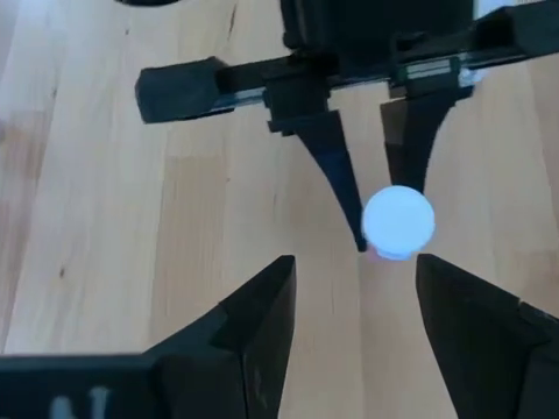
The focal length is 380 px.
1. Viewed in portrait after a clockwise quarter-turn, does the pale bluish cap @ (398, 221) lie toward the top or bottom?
Bottom.
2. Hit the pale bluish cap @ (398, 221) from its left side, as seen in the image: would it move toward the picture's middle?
No.
